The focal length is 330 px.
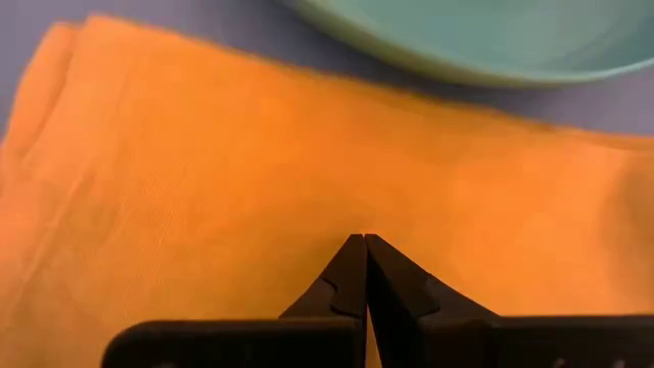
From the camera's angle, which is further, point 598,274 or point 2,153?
point 598,274

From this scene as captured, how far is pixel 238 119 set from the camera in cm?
11.3

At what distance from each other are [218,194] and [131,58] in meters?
0.055

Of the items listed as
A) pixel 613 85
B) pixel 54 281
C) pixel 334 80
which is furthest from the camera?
pixel 613 85

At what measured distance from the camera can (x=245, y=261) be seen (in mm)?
105

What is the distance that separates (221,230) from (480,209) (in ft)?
0.301

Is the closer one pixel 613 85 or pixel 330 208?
pixel 330 208

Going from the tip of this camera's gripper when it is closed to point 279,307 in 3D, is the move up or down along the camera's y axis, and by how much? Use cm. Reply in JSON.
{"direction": "down", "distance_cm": 1.9}

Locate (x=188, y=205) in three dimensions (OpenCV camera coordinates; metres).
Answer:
(-0.045, 0.006, 0.105)

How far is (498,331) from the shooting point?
0.116 ft

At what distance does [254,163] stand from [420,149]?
6.0 cm

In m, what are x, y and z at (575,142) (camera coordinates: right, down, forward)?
(0.099, -0.018, 0.132)

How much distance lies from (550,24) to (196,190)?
0.156 metres

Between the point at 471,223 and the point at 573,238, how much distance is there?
4.2cm

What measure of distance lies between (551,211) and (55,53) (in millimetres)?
183

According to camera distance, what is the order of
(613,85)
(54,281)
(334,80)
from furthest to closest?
(613,85), (334,80), (54,281)

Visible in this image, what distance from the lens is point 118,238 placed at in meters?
0.100

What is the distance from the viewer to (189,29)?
4.62 inches

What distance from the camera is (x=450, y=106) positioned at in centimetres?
12.7

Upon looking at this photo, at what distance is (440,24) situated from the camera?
5.22 inches

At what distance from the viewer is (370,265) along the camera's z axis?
8.8 centimetres

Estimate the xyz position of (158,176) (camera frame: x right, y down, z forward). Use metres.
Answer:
(-0.055, -0.003, 0.106)

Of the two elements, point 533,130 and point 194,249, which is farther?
point 533,130

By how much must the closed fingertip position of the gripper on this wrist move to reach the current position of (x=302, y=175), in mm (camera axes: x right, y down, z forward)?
(-19, -23, 4)

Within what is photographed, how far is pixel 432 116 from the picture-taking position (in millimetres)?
125

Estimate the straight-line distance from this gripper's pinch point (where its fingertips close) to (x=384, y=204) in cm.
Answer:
1.7

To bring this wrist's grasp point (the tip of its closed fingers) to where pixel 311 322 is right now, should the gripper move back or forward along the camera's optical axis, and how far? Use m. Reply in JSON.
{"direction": "back", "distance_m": 0.074}
